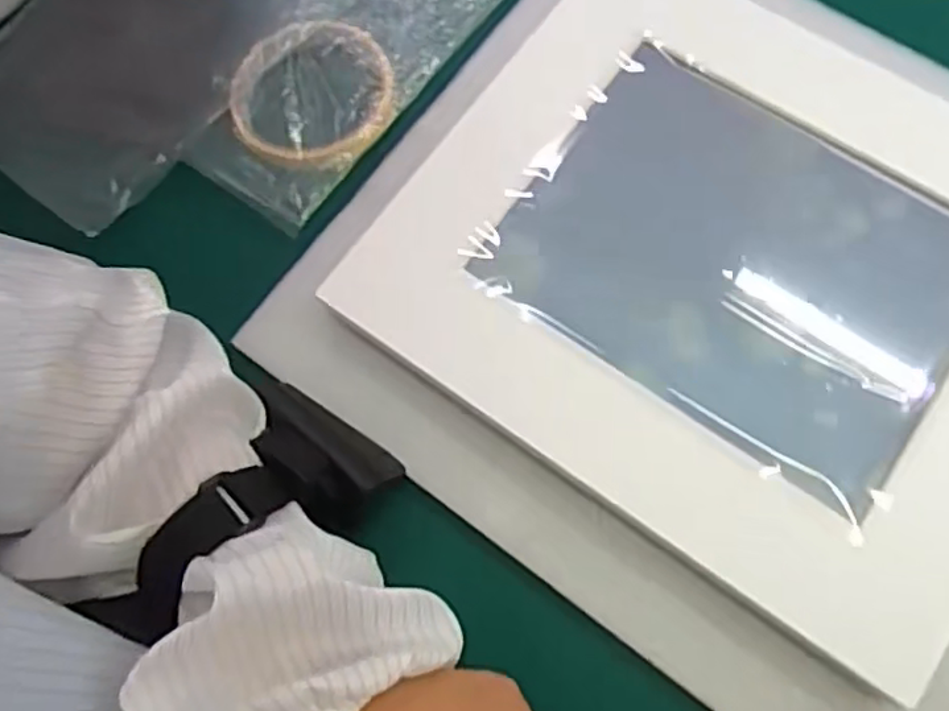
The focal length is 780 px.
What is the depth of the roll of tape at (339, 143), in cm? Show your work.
Edge pixels: (227, 100), (398, 100)
Real size ≈ 9.2 cm
Size in pixels = 398 − 227 = 171 px
Distance from the camera = focal length × real size ÷ size in pixels = 780 × 9.2 ÷ 171 = 42.0 cm
